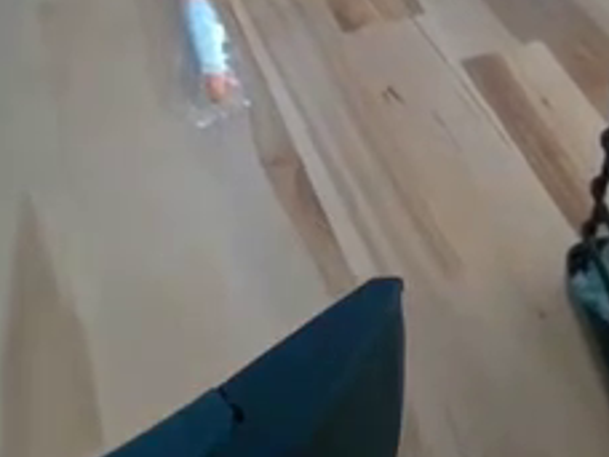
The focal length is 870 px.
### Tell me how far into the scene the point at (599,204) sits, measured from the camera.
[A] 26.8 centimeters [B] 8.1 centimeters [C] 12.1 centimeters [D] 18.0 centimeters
A

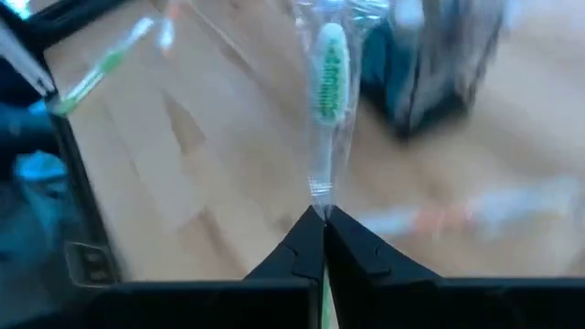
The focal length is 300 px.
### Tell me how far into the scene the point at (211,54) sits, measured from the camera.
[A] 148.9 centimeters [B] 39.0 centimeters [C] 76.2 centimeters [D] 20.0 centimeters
B

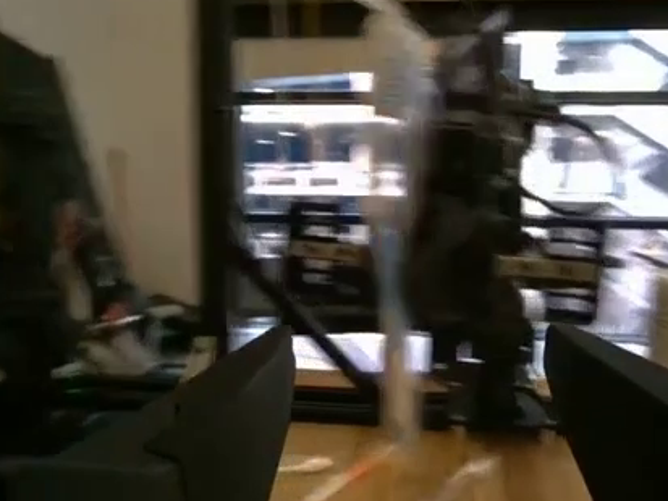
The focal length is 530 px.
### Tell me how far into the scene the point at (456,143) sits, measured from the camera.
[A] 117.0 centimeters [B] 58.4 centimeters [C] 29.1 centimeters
C

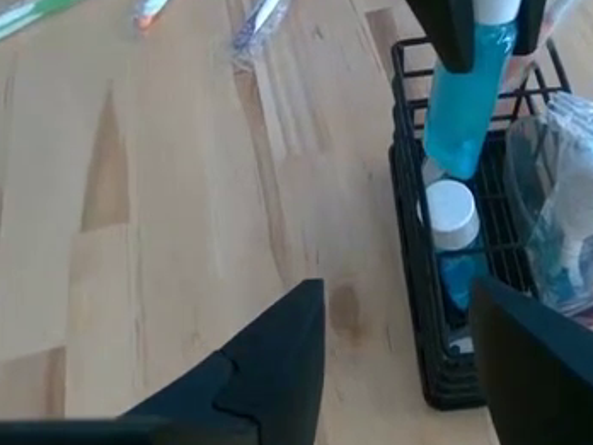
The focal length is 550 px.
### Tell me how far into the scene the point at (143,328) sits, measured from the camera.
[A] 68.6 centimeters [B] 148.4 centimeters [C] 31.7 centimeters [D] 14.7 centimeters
C

